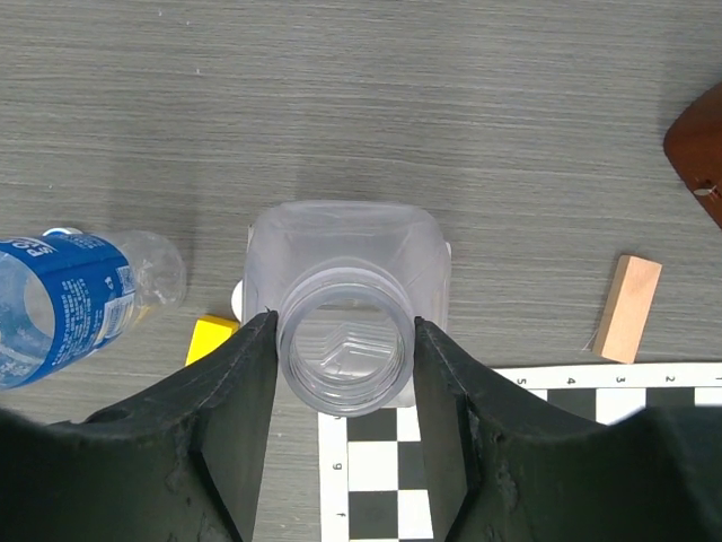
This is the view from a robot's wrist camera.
Prompt: Give the depth of point (213, 422) relative to the camera. (Unit: cm) Round it.
Response: 8 centimeters

Prompt: Looking at this photo, what's the depth of point (666, 96), in cm? Round it.
Response: 36 centimeters

Prompt: Find the depth of point (625, 382). (Unit: cm) Round it.
Response: 36 centimeters

Prompt: Estimate depth: point (599, 68). (Unit: cm) Round it.
Response: 36 centimeters

Prompt: the depth at point (304, 488), in cm? Round it.
Response: 36 centimeters

Prompt: Estimate how far from the lens point (225, 88) is. (Unit: cm) Round it.
Response: 35 centimeters

Prompt: Say how far point (213, 422) is from point (225, 88). (Unit: cm) Round it.
Response: 32 centimeters

